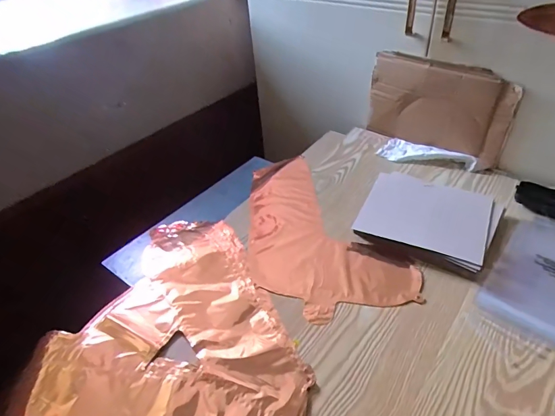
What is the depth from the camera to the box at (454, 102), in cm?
75.7
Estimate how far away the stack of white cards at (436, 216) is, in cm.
64.0
